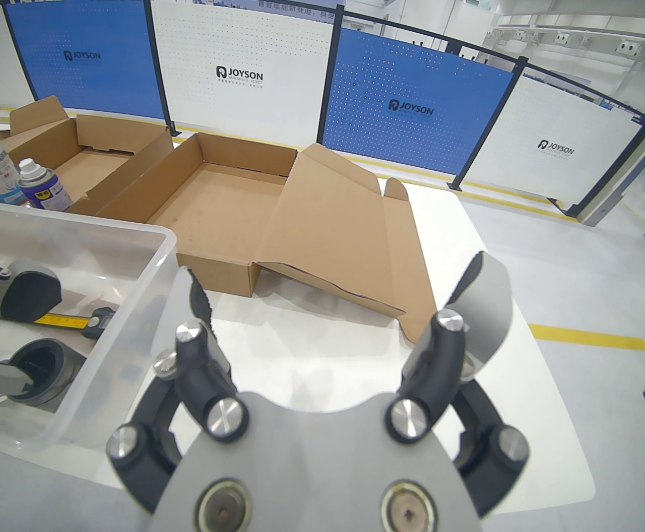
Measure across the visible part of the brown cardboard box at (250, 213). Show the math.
True span ≈ 47.9 cm
Edges: (132, 183), (422, 257)
Span in pixels = sqrt((422 - 132)^2 + (257 - 183)^2) = 299 px
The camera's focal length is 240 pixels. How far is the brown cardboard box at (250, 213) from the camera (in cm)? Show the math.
Distance = focal length * true span / span in pixels = 240 * 47.9 / 299 = 38.4 cm
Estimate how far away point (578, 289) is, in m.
1.61
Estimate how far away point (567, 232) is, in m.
2.16
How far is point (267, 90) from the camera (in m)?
2.09
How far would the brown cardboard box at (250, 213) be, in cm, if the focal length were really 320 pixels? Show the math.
Distance = focal length * true span / span in pixels = 320 * 47.9 / 299 = 51.3 cm
